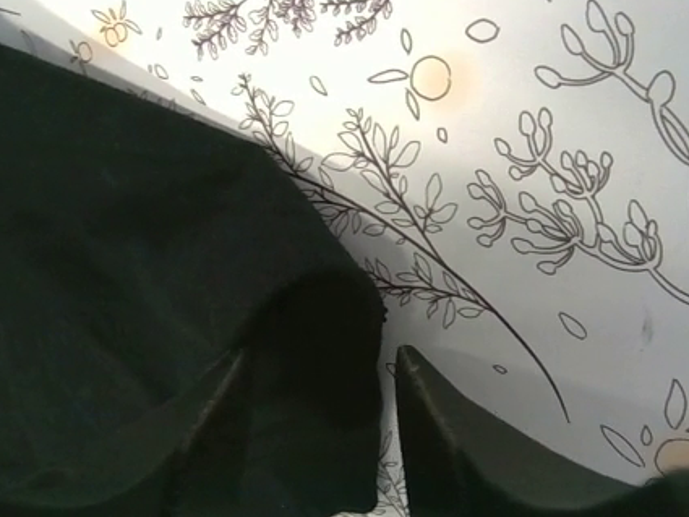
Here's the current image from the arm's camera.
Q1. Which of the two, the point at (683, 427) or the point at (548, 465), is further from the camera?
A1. point at (683, 427)

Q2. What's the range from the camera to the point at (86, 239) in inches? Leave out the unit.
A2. 8.0

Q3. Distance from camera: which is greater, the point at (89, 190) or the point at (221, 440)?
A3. point at (89, 190)

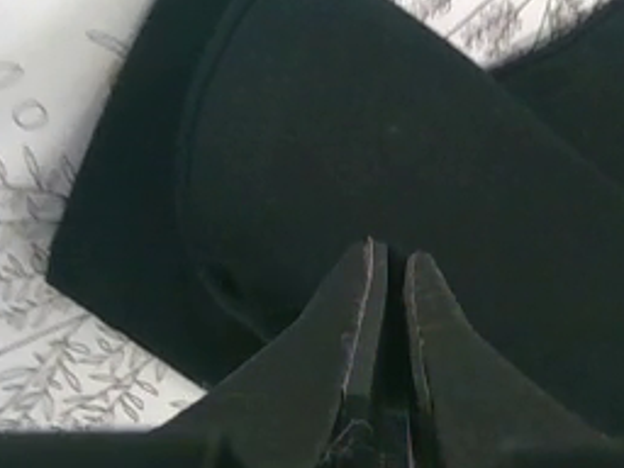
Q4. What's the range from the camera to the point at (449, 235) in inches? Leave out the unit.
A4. 9.8

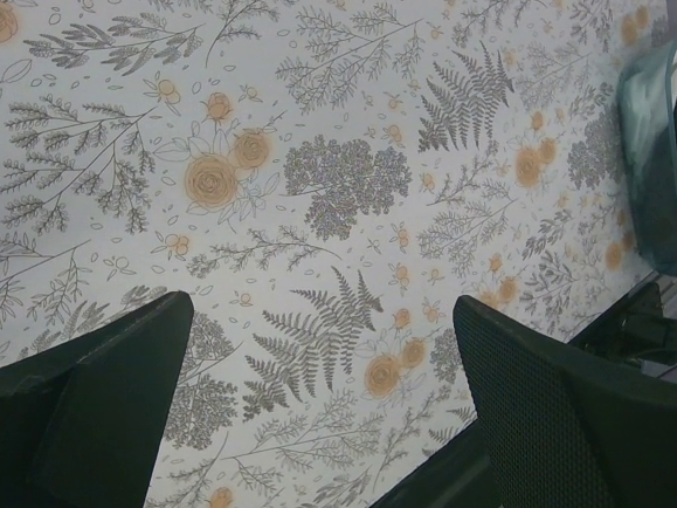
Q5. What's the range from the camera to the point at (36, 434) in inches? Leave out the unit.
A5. 2.8

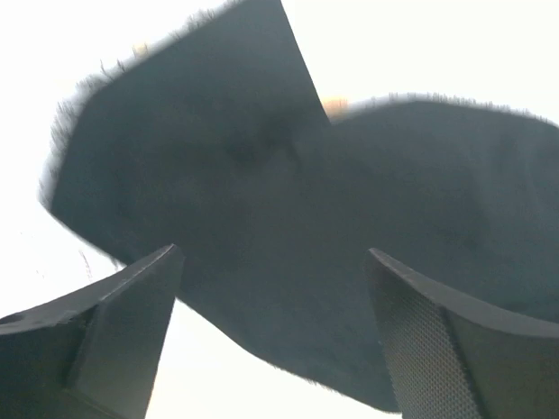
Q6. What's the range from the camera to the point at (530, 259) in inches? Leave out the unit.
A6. 14.1

